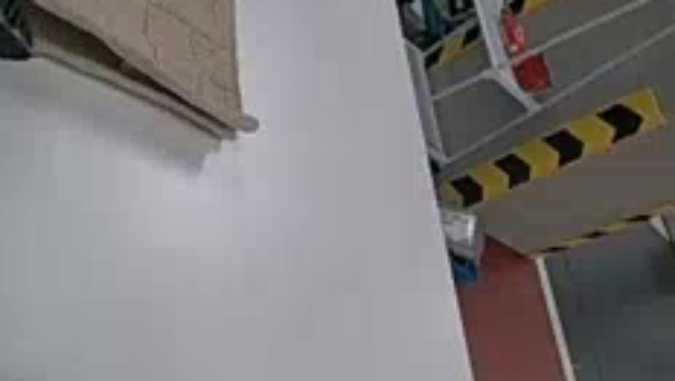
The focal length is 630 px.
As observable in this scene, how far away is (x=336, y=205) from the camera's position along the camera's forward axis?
1.287 ft

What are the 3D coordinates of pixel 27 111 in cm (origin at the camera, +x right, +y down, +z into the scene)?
(-12.5, -3.2, 24.6)

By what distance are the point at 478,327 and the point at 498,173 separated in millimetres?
568

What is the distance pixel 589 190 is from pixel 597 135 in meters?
0.364

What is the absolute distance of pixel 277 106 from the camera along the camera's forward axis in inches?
15.31

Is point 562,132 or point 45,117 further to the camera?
point 562,132

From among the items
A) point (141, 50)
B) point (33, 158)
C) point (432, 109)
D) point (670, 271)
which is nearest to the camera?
point (33, 158)

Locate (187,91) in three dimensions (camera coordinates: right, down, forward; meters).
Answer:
(-0.072, -0.047, 0.299)

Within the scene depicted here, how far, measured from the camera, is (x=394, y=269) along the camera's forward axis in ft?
1.358

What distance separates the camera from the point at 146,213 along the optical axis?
0.273 metres

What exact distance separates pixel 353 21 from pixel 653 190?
234.0 cm

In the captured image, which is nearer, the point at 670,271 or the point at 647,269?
the point at 647,269

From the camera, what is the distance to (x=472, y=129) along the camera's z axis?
2.488 meters

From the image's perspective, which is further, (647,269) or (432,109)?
(647,269)

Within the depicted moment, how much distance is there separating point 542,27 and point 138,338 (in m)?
2.461

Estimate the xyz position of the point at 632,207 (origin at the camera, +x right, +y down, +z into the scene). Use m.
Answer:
(1.189, 0.074, 2.649)

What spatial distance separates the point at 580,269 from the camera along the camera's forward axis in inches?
141.08

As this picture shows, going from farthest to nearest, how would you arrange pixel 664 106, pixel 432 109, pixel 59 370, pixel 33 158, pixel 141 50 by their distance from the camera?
pixel 432 109 → pixel 664 106 → pixel 141 50 → pixel 33 158 → pixel 59 370

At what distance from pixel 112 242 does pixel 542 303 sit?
2870 mm

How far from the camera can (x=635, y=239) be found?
16.334 ft

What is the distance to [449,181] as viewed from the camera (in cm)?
246.6

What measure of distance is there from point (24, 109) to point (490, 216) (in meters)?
2.445

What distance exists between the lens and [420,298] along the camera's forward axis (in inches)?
16.73
